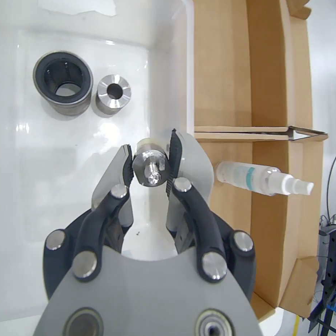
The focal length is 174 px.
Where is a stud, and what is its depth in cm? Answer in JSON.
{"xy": [145, 162], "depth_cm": 11.0}
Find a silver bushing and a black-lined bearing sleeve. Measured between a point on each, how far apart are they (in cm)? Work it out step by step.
Silver bushing: pixel (113, 94), depth ≈ 20.8 cm
Black-lined bearing sleeve: pixel (62, 83), depth ≈ 21.4 cm
Gap across the image ≈ 6.7 cm
Depth gap = 21.4 − 20.8 = 0.6 cm
Total distance = √(gap across the image² + depth gap²) = √(6.7² + 0.6²) = 6.7 cm
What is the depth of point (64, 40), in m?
0.22
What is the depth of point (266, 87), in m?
0.31
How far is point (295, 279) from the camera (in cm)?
36.2
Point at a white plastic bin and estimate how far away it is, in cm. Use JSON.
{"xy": [185, 70], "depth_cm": 18.1}
